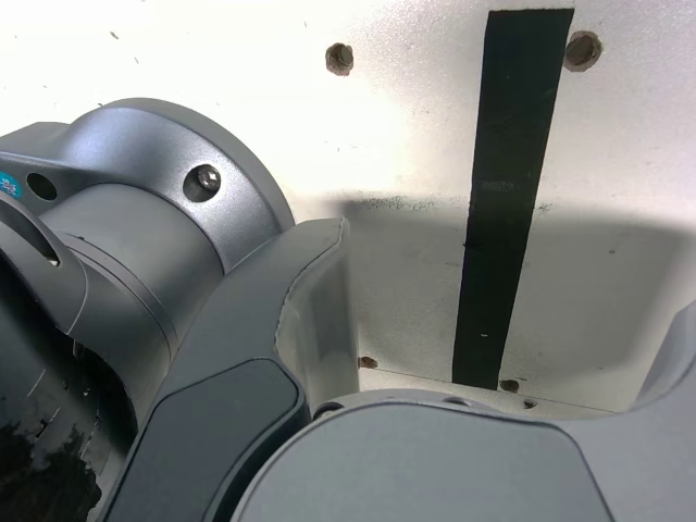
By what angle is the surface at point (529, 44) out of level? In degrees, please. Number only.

0

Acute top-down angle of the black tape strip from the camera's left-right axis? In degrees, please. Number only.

85

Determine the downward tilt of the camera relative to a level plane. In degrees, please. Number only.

49

